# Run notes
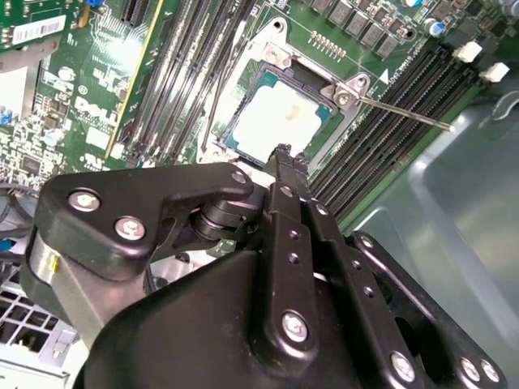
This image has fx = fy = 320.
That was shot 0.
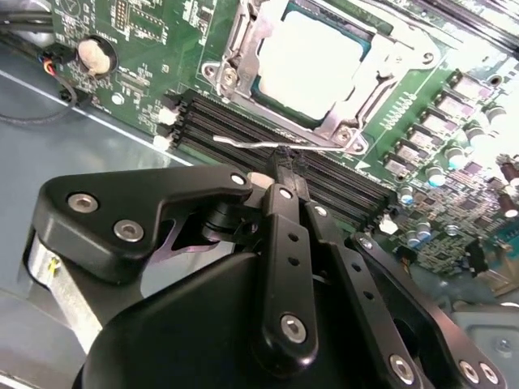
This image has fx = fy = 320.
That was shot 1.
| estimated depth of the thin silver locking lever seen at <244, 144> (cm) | 20 |
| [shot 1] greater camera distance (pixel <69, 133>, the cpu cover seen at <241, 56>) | pixel <69, 133> |
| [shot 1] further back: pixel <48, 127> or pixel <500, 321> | pixel <48, 127> |
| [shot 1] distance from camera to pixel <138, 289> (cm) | 7 |
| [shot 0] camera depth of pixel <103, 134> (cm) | 21 |
